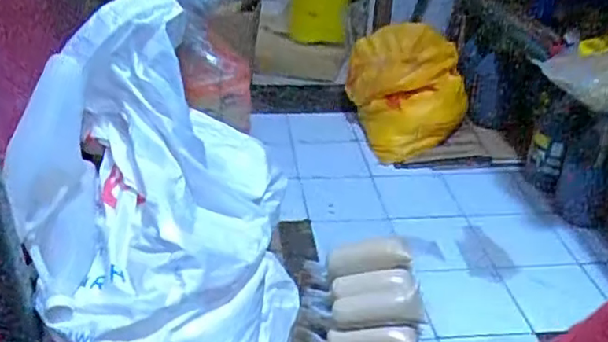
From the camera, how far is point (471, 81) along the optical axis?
69.90 inches

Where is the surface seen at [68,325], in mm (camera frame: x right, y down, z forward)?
(-256, 168, 655)

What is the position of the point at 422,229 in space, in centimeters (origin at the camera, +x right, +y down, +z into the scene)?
(29.4, 14.5, 152.7)

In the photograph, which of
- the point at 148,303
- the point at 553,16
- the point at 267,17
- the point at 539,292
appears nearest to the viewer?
the point at 148,303

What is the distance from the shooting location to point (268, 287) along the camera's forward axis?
92.4 centimetres

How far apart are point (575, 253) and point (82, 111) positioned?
1.167 m

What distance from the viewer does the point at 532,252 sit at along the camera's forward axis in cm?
147.2

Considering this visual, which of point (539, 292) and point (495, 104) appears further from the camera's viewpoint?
point (495, 104)

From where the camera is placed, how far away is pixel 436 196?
1648 millimetres

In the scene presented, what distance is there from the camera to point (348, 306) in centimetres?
94.8

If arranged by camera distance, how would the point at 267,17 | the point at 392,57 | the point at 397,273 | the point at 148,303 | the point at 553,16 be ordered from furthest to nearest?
the point at 267,17
the point at 392,57
the point at 553,16
the point at 397,273
the point at 148,303

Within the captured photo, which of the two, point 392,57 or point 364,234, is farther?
point 392,57

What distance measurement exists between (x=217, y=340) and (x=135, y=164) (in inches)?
9.45

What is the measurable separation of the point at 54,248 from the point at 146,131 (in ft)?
0.577

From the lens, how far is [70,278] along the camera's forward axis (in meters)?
0.702

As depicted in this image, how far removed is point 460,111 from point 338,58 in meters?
1.056

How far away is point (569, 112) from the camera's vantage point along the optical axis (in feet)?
5.155

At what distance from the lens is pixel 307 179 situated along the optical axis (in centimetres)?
163.8

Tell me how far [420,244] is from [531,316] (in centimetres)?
31.4

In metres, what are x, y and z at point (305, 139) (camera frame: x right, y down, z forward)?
(0.004, -0.090, 1.775)

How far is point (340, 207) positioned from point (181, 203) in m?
0.865

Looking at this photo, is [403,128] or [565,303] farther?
[403,128]

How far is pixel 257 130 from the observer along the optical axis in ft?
5.633
